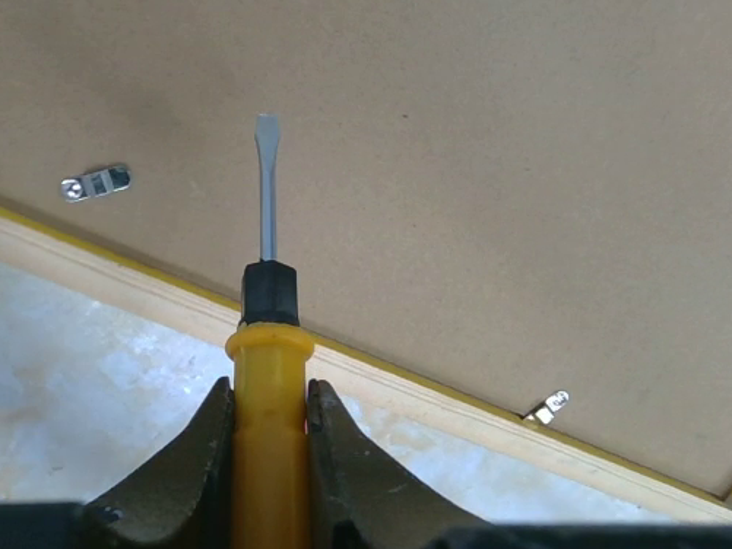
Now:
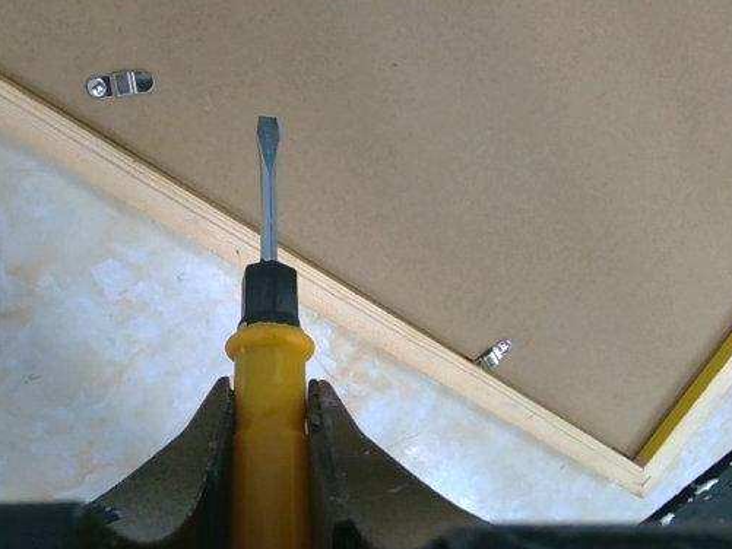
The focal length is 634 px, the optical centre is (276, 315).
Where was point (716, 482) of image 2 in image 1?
out of view
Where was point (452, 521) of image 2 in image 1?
on the gripper
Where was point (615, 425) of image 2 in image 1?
[700, 466]
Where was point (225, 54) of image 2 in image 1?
[206, 135]
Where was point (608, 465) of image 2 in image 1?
[691, 511]
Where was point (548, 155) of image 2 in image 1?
[602, 190]
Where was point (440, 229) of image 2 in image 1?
[474, 287]
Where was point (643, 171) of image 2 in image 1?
[726, 191]
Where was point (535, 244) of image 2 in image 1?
[591, 289]
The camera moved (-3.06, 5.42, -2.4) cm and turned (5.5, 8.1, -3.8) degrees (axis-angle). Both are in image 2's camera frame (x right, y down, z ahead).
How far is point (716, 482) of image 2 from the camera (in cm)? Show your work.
In image 1: out of view, so can't triangulate
Depth: about 38.3 cm
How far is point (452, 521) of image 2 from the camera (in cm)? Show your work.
In image 1: it moves with the camera, so can't triangulate
Depth: about 7.7 cm
